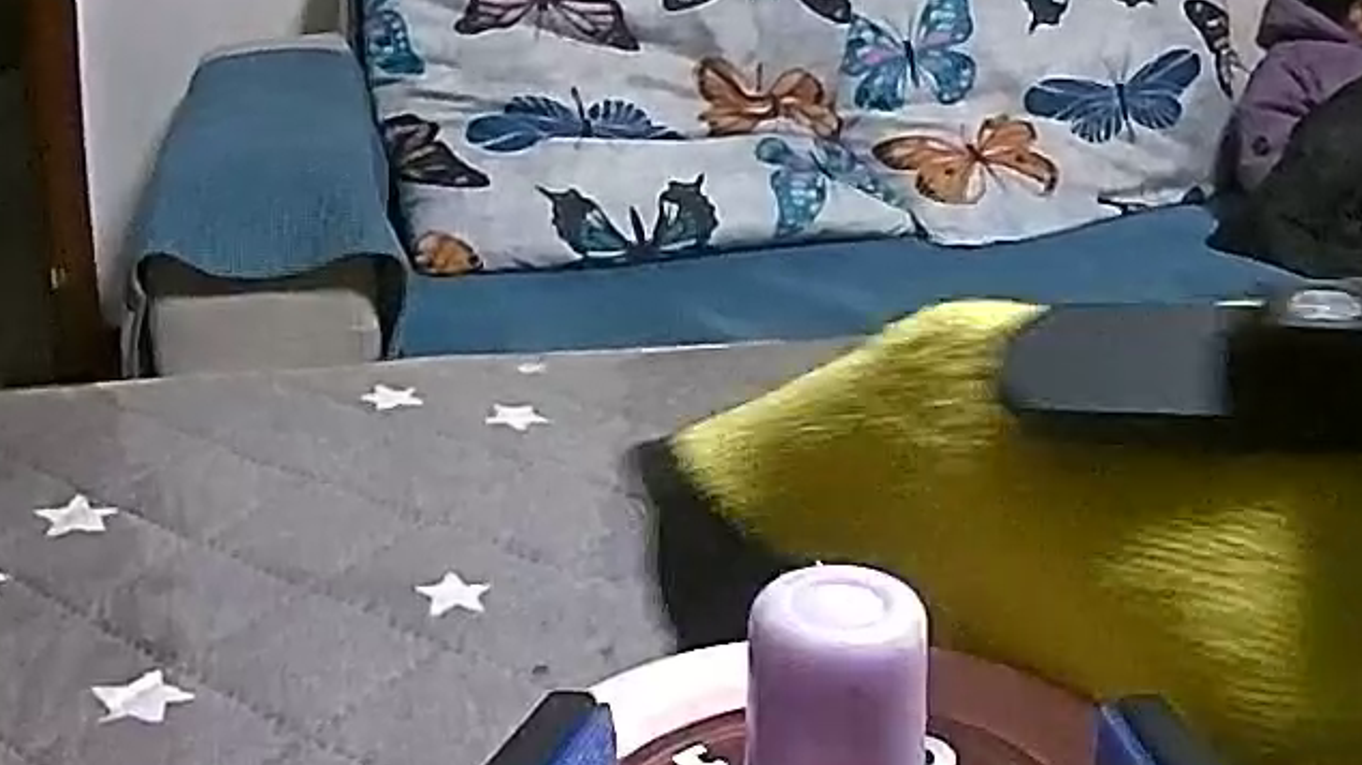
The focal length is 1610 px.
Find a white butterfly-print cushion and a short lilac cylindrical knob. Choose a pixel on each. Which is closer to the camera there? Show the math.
White butterfly-print cushion: pixel (806, 78), depth ~ 200.1 cm
Short lilac cylindrical knob: pixel (841, 723), depth ~ 12.4 cm
Compare the depths: 12.4 < 200.1
Answer: short lilac cylindrical knob
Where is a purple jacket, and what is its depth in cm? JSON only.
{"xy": [1356, 59], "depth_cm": 203.5}
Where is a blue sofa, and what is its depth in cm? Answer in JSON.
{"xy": [765, 297], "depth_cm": 172.0}
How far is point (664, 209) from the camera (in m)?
1.829
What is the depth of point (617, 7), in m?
1.927
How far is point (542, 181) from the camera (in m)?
1.804
